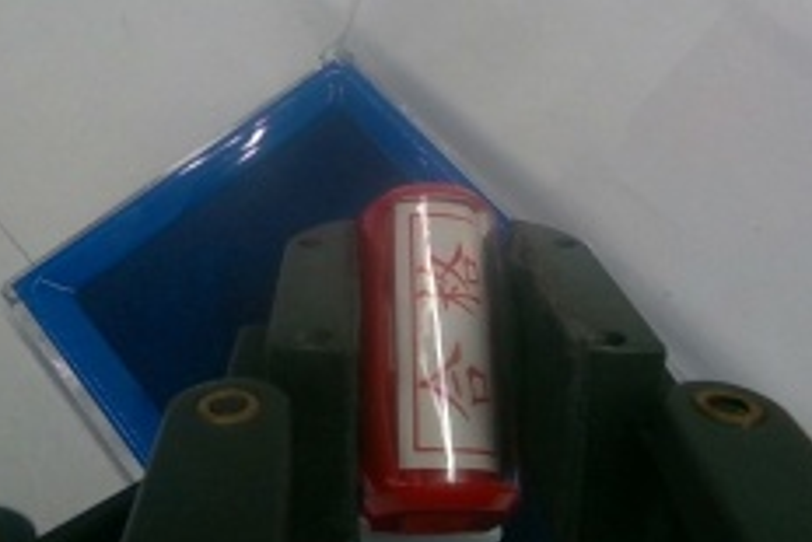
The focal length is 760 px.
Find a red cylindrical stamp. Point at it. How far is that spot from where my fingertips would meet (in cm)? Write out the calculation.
Where the fingertips would meet: pixel (422, 288), depth ~ 11.2 cm
Red cylindrical stamp: pixel (439, 491), depth ~ 8.1 cm
Ahead = object depth - fingertip depth = 8.1 - 11.2 = -3.1 cm
Right of the fingertips ~ -0.1 cm
Down from the fingertips ~ 2.0 cm
Distance = sqrt(ahead**2 + right**2 + down**2) = sqrt((-3.1)**2 + (-0.1)**2 + 2.0**2) = 3.7 cm
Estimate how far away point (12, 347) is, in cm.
15.6
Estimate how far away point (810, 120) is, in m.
0.182
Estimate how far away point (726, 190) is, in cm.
17.3
